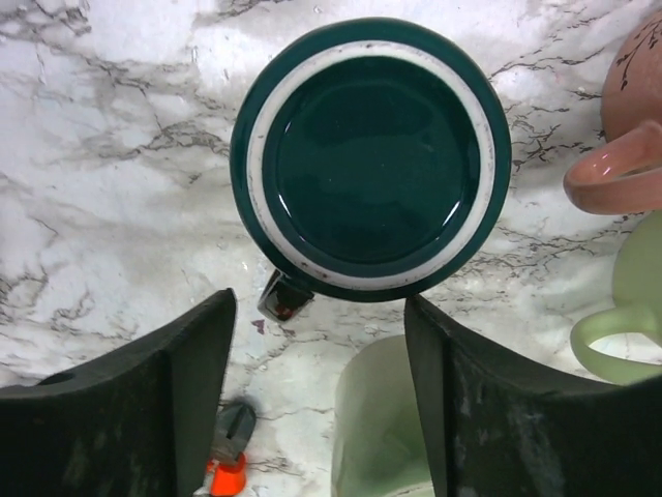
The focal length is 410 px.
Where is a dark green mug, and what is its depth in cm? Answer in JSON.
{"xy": [370, 147], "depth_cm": 11.3}
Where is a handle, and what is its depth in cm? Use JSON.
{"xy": [617, 180], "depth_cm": 14.0}
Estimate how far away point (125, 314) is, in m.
0.227
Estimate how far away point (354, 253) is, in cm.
12.2
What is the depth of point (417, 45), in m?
0.104
